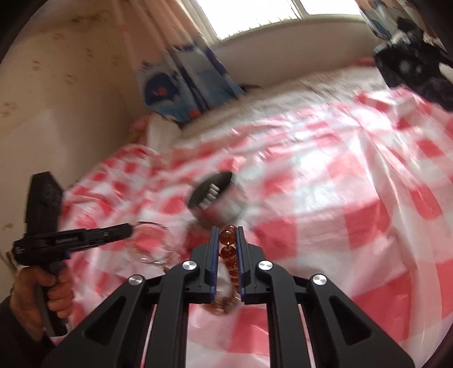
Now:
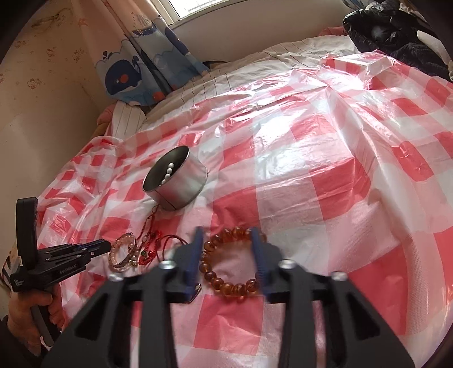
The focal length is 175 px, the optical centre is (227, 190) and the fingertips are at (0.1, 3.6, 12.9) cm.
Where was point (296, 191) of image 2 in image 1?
[330, 224]
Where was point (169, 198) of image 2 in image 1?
[212, 218]
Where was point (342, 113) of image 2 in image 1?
[372, 155]
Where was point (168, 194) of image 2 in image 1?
[213, 214]
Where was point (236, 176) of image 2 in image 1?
[277, 206]
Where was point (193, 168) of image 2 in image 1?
[237, 193]
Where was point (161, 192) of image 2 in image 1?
[207, 212]
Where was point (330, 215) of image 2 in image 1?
[356, 245]
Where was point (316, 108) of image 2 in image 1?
[349, 148]
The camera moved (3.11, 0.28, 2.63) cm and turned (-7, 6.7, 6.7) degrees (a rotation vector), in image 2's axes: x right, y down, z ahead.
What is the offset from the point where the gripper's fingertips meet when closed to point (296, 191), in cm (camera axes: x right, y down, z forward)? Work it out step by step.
In image 1: (330, 224)
Lens distortion: too large to triangulate
Estimated depth ≈ 15.7 cm
Right of the camera ≈ 6.5 cm
Down from the camera ≈ 0.2 cm
From the fingertips = (right, down, depth) − fingertips = (6.5, 0.2, 15.7) − (0.1, 3.6, 12.9) = (6.4, -3.4, 2.8) cm
Is that point where the fingertips would close? no
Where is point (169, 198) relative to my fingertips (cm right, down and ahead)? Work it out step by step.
In image 1: (212, 218)
Lens distortion: too large to triangulate
Estimated depth ≈ 23.9 cm
Right of the camera ≈ -8.3 cm
Down from the camera ≈ 1.2 cm
From the fingertips = (right, down, depth) − fingertips = (-8.3, 1.2, 23.9) − (0.1, 3.6, 12.9) = (-8.4, -2.4, 11.0) cm
Is that point where the fingertips would close? no
